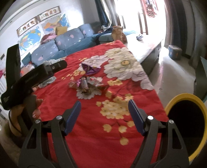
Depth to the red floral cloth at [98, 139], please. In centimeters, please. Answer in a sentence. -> The red floral cloth at [98, 139] sits 13.6 cm from the camera.
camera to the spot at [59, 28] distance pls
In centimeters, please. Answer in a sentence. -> The distance from the camera to the spot at [59, 28] is 200.3 cm.
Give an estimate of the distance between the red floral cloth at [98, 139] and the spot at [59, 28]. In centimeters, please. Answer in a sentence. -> The direct distance between the red floral cloth at [98, 139] and the spot at [59, 28] works out to 311.0 cm.
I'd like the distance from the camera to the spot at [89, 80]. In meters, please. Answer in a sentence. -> From the lens, the spot at [89, 80] is about 0.263 m away.
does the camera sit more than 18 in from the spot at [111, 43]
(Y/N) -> Y.
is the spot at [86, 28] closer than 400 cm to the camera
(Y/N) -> Y.
